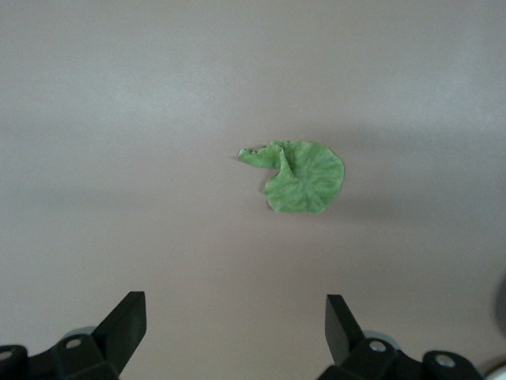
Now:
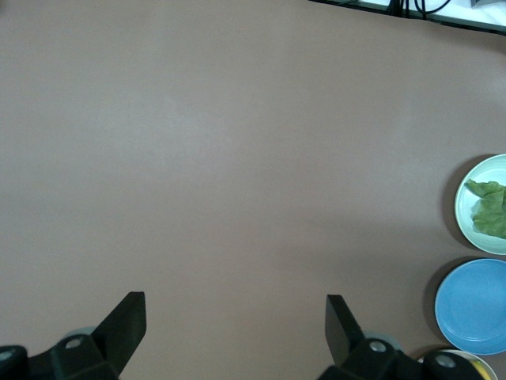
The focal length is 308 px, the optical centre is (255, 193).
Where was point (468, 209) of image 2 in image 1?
out of view
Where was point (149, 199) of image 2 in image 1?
[116, 219]
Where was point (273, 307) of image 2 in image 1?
[299, 331]
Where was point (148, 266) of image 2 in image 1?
hidden
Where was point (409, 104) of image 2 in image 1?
[478, 29]
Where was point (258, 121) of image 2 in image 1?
[249, 89]
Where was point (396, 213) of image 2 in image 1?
[457, 196]
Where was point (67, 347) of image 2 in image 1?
on the gripper
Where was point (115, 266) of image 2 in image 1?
[92, 305]
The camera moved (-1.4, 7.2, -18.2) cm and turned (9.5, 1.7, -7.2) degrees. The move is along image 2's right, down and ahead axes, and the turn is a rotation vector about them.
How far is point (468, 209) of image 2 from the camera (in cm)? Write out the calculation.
In image 1: out of view, so can't triangulate
Estimated depth ≈ 60.7 cm
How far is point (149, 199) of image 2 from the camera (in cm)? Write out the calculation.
In image 1: (116, 219)
Lens distortion: small
Corrected for the turn = (116, 219) rotated by (-9.5, -1.7, 7.2) degrees = (96, 253)
Shift in y = 253 - 199 = 54 px
Pixels from centre = 253 - 193 = 60 px
Depth = (focal length * move down - pixels from centre * move ahead) / shift = (308 * 7.2 - 60 * (-18.2)) / 54 = (2217.6 - (-1092)) / 54 = 3309.6 / 54 = 61.3 cm
